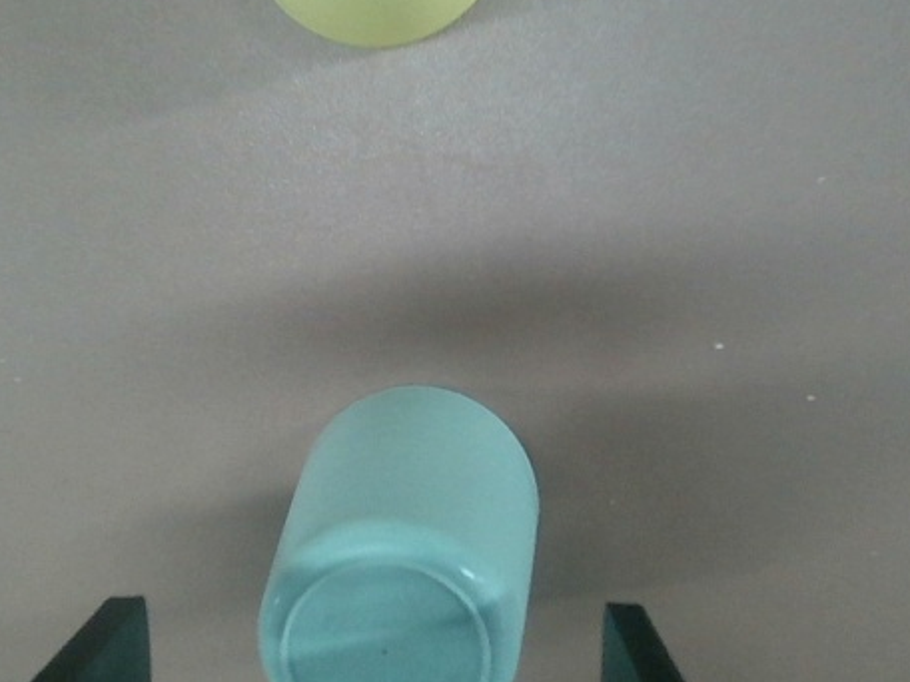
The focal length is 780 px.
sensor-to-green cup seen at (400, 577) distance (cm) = 16
